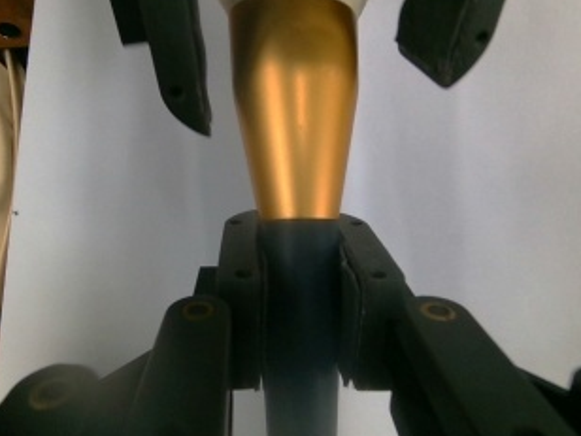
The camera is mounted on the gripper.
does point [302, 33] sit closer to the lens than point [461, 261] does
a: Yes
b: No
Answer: a
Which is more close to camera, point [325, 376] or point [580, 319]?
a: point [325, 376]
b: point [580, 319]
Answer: a
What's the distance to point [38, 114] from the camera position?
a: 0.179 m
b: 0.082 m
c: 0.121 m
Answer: a
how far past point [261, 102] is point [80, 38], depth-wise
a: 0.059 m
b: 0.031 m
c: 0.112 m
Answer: c
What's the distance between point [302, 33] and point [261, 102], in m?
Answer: 0.014 m
